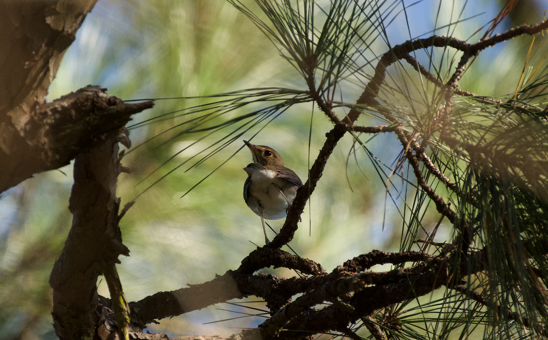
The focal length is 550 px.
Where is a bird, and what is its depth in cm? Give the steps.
Location: (268, 185)
Edge pixels: (263, 146), (269, 242)
Size in pixels = √((269 - 263)² + (242 - 146)²) = 96 px
True size ≈ 12.5 cm
Depth = focal length · true size / size in pixels = 550 · 12.5 / 96 = 71.6 cm
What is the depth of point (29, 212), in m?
0.612
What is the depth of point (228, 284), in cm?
55.7
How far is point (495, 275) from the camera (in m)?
0.379
